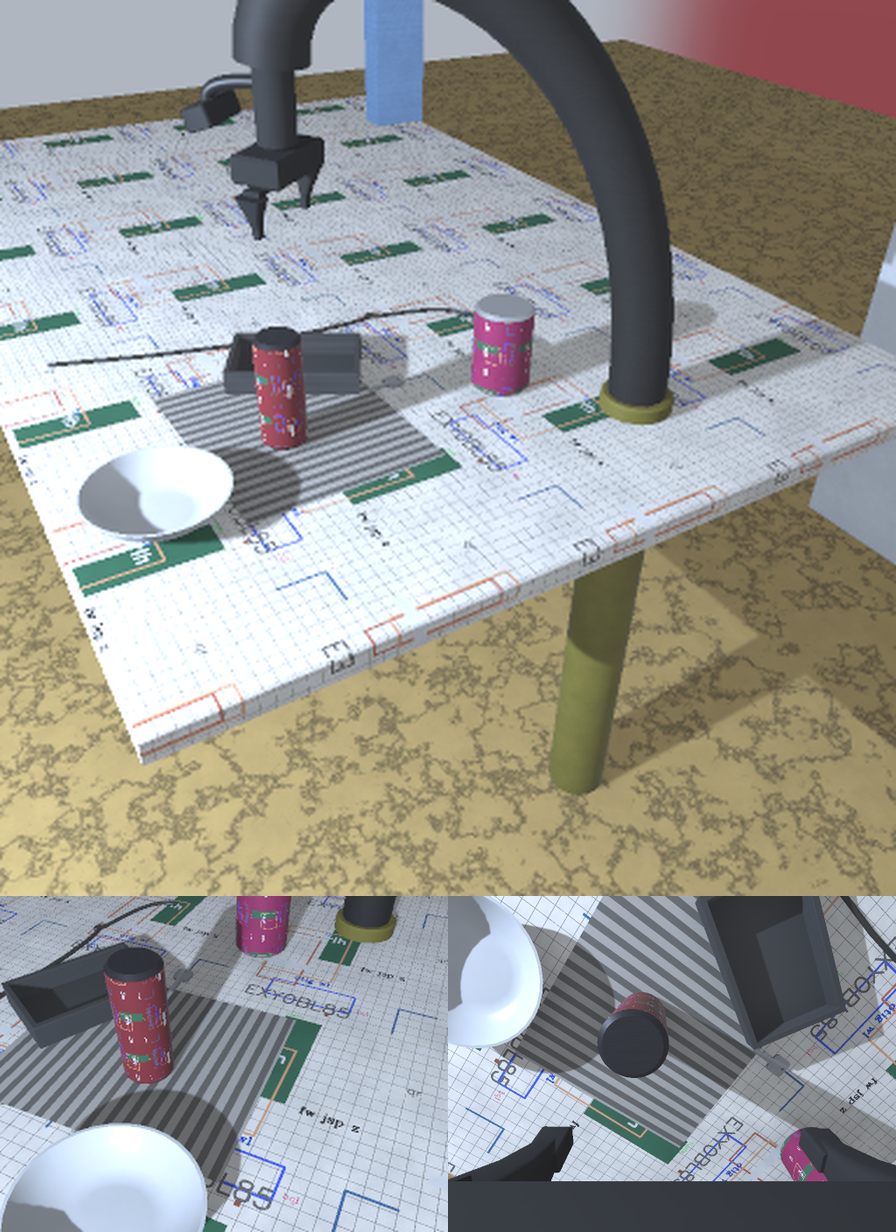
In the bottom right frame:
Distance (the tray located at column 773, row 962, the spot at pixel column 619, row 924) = 0.172 m
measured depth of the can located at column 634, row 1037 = 0.214 m
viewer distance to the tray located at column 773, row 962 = 0.327 m
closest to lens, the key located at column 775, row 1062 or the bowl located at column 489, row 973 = the bowl
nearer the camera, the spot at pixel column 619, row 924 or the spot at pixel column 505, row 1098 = the spot at pixel column 619, row 924
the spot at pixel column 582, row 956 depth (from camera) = 0.319 m
